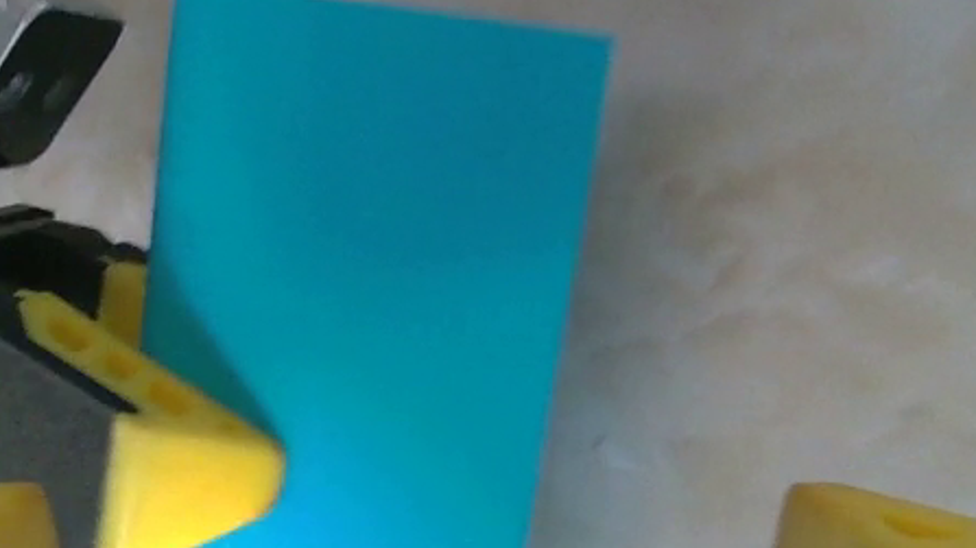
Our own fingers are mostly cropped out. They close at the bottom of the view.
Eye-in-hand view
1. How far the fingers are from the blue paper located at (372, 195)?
Distance is 0.079 metres.
